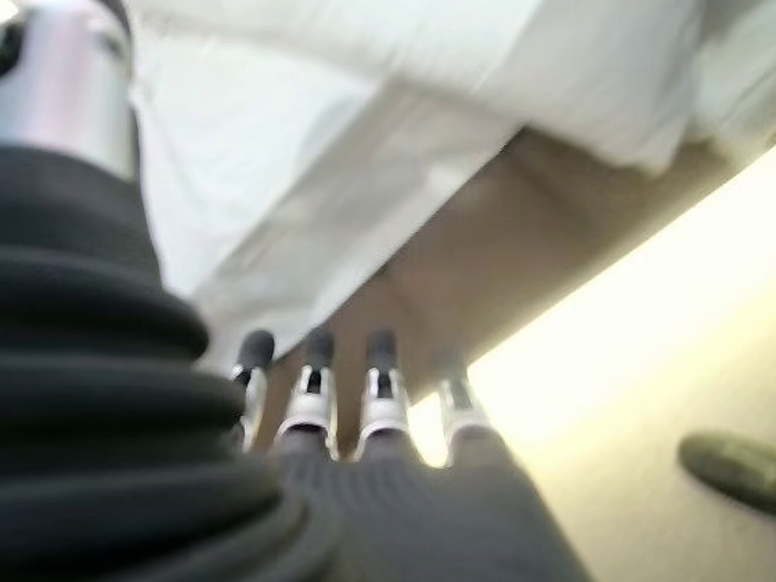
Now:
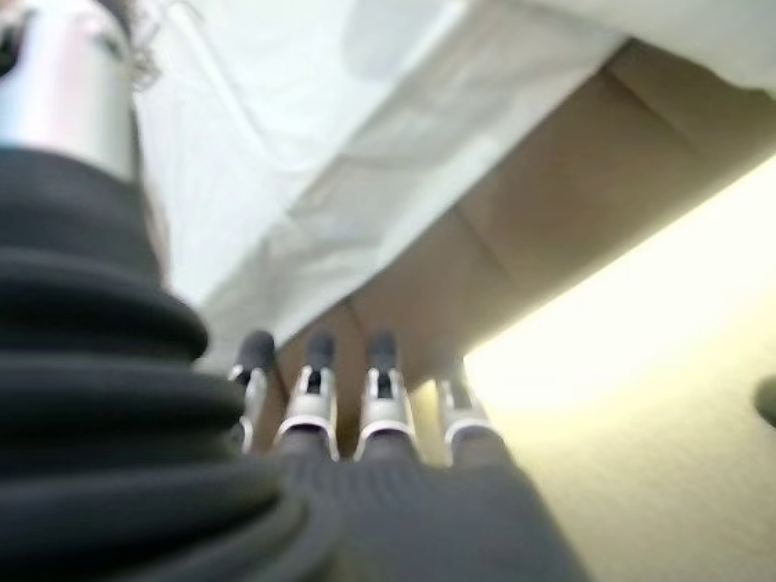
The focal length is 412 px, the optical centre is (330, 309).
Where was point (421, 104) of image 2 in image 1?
[343, 176]
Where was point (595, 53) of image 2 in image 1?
[497, 135]
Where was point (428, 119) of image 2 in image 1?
[350, 190]
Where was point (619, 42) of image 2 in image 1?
[514, 129]
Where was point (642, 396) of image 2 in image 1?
[571, 453]
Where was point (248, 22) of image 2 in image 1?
[189, 97]
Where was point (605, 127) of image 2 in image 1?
[510, 201]
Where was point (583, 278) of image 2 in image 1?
[501, 338]
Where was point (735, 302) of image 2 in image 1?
[647, 359]
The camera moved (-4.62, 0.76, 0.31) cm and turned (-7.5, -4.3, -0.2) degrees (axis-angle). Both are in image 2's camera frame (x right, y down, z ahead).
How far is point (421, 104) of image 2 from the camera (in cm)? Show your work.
In image 1: (343, 176)
Lens distortion: small
Corrected for the turn = (343, 176) rotated by (7.5, 4.3, 0.2) degrees = (376, 113)
Shift in x = 376 - 421 = -45 px
Pixels from centre = 376 - 330 = 46 px
Depth = (focal length * move right - pixels from centre * move ahead) / shift = (412 * (-4.62) - 46 * 0.31) / (-45) = (-1903.44 - 14.26) / (-45) = -1917.7 / (-45) = 42.6 cm
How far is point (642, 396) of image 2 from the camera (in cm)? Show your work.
In image 1: (571, 453)
Lens distortion: small
Corrected for the turn = (571, 453) rotated by (7.5, 4.3, 0.2) degrees = (604, 401)
Shift in x = 604 - 642 = -38 px
Pixels from centre = 604 - 330 = 274 px
Depth = (focal length * move right - pixels from centre * move ahead) / shift = (412 * (-4.62) - 274 * 0.31) / (-38) = (-1903.44 - 84.94) / (-38) = -1988.38 / (-38) = 52.3 cm
